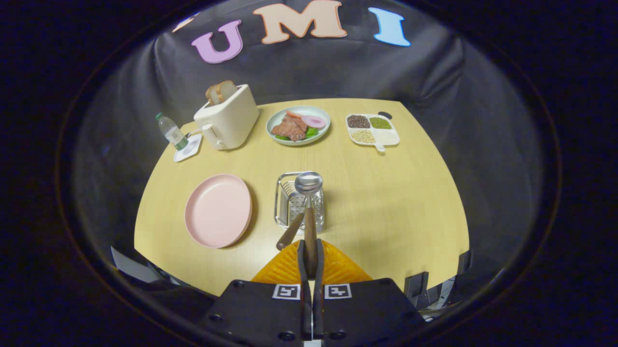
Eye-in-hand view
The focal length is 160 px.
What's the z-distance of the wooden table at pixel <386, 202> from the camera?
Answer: 0.331 meters.
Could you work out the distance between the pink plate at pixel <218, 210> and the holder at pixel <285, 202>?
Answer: 0.192 meters.
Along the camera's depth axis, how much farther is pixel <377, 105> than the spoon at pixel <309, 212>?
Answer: 0.380 meters.
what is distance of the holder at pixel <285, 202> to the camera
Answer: 0.300 meters.
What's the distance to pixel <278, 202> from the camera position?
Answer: 0.353 meters.
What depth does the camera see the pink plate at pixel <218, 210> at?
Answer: 0.342 meters.
